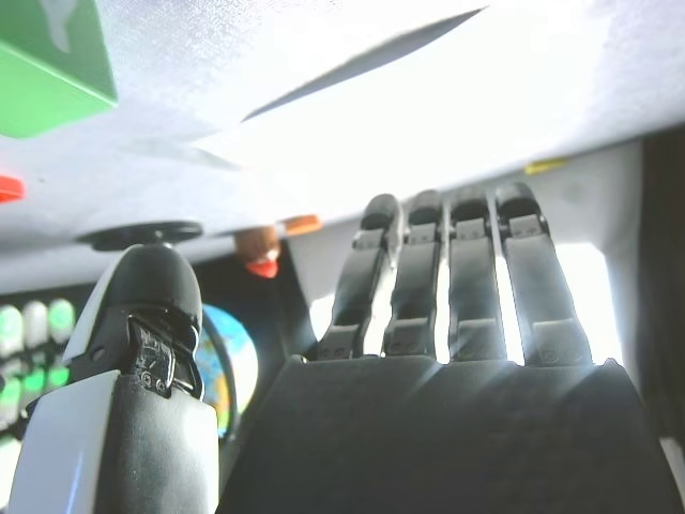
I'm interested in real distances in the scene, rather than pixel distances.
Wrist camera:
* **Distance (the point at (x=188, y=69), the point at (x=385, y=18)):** 2.4 inches
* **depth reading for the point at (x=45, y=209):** 7.9 inches
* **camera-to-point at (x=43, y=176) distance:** 6.1 inches
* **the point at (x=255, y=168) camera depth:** 8.5 inches
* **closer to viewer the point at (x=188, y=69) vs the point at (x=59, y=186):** the point at (x=188, y=69)
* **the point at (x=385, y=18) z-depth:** 4.0 inches
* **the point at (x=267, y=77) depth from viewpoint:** 4.7 inches
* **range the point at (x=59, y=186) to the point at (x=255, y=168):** 3.9 inches
